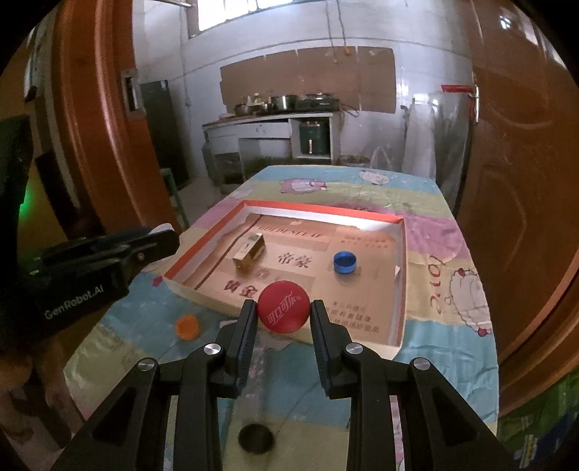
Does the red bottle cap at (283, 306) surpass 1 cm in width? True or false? True
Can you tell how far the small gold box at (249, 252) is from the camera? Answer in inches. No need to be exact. 12 in
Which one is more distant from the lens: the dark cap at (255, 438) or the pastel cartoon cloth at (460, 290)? The pastel cartoon cloth
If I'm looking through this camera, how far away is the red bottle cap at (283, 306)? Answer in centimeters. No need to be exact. 11 cm
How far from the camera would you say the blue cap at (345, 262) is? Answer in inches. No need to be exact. 11 in
